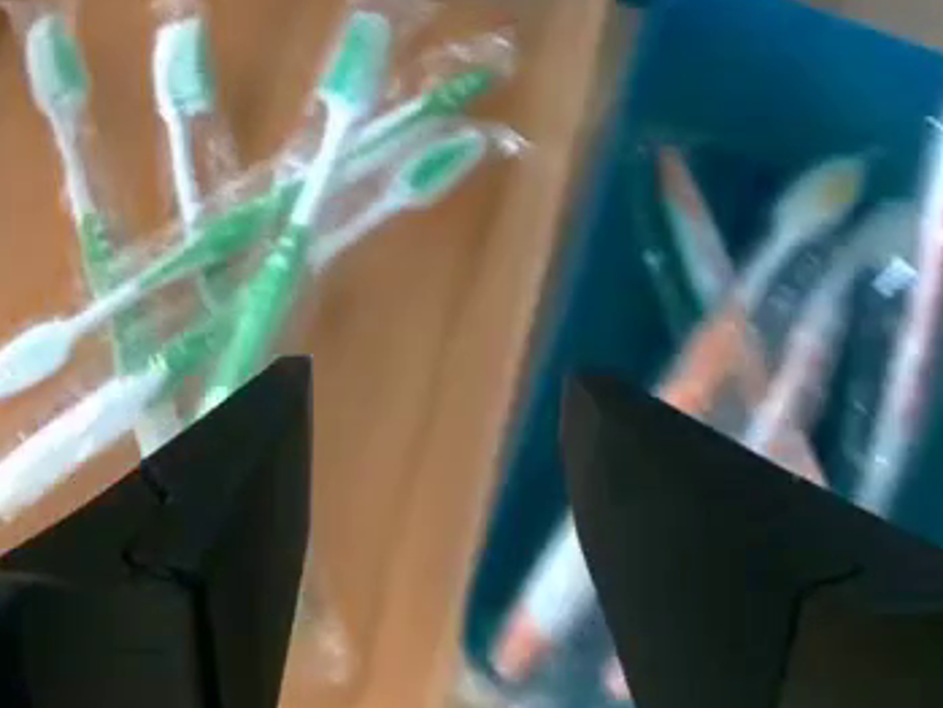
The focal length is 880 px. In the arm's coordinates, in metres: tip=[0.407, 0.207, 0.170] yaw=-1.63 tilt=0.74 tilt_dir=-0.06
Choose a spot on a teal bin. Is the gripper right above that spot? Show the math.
Teal bin: pixel (768, 82)
Going straight down, the gripper lands at: (398, 531)
Gap right in the image ≈ 0.104 m
Gap up in the image ≈ 0.118 m
Image right, in the arm's axes = (cos(yaw), sin(yaw)) = (cos(-1.63), sin(-1.63)) = (-0.059, -0.998)
Image up, in the arm's axes = (-sin(yaw), cos(yaw)) = (0.998, -0.059)
Move = gap right × image right + gap up × image up = 0.104 × (-0.059, -0.998) + 0.118 × (0.998, -0.059) = (0.112, -0.111) m
Target = tip + move = (0.407, 0.207) + (0.112, -0.111) = (0.519, 0.096) m
Distance to move = √(0.112² + (-0.111)²) = 0.158 m
Lined up (within 0.02 m)? 0.158 ≥ 0.02, so no
